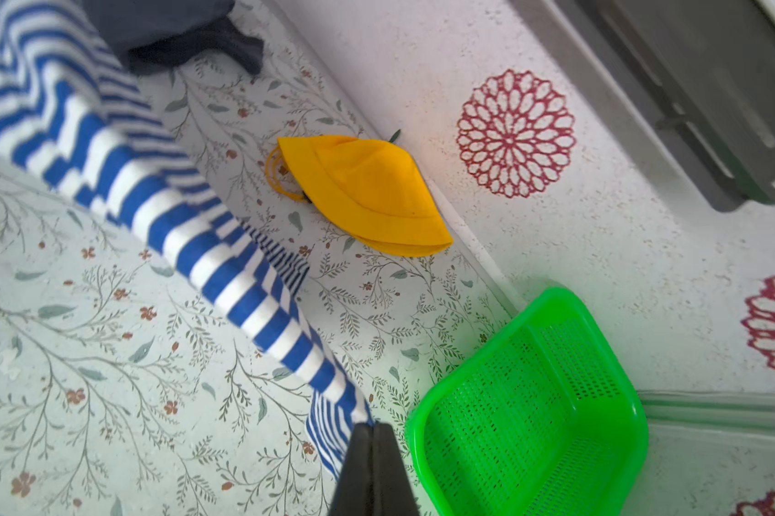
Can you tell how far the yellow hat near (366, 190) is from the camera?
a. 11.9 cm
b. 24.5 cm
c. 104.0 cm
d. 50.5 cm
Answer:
d
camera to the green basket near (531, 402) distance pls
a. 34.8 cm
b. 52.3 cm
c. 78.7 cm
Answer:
b
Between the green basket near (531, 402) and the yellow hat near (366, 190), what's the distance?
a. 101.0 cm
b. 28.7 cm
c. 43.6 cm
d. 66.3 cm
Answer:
c
